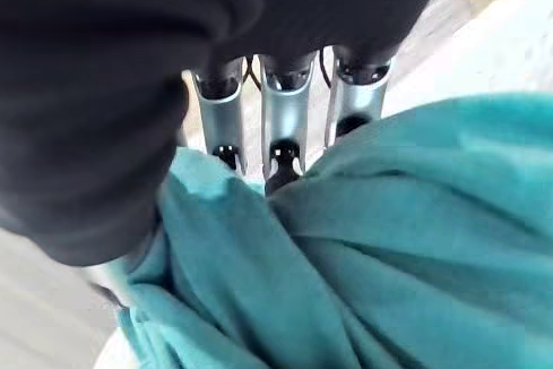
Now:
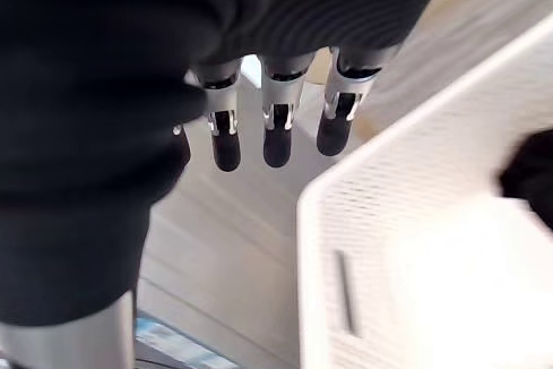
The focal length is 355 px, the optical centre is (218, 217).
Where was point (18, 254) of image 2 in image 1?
on the gripper
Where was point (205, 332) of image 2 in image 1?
out of view
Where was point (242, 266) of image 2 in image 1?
out of view
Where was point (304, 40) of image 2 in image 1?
on the gripper
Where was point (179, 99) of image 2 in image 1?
on the gripper
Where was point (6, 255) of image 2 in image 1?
on the gripper
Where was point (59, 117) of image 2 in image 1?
on the gripper
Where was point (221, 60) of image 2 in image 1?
on the gripper
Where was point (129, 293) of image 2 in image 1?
on the gripper
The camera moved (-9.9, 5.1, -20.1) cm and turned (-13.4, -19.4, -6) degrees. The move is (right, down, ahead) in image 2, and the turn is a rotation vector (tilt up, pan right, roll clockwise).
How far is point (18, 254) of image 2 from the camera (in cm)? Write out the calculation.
In image 1: it moves with the camera, so can't triangulate
Depth by eye ≈ 6.2 cm
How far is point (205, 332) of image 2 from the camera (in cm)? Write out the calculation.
In image 1: out of view, so can't triangulate
Depth by eye ≈ 40.9 cm
